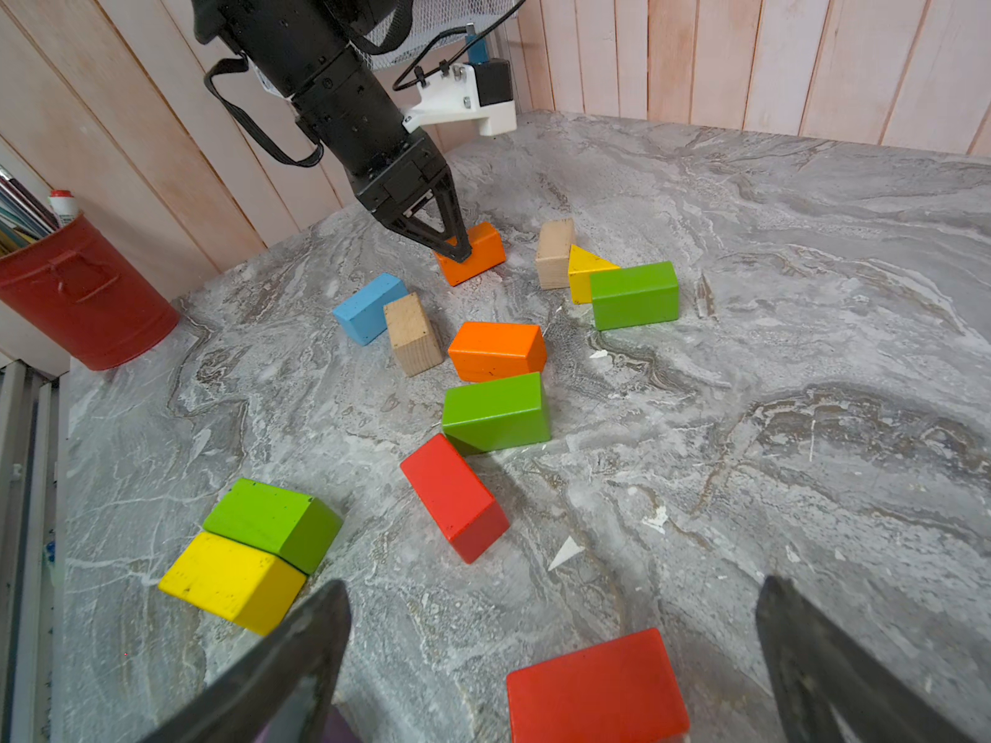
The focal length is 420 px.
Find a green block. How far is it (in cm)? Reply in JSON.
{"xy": [277, 519], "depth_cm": 22.0}
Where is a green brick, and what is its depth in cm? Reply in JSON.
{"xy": [495, 413], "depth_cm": 23.9}
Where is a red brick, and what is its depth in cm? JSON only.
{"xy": [462, 506], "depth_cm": 20.5}
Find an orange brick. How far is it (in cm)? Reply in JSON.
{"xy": [495, 349], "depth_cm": 27.6}
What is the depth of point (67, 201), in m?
0.377
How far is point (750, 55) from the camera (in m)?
0.476
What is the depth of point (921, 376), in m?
0.235
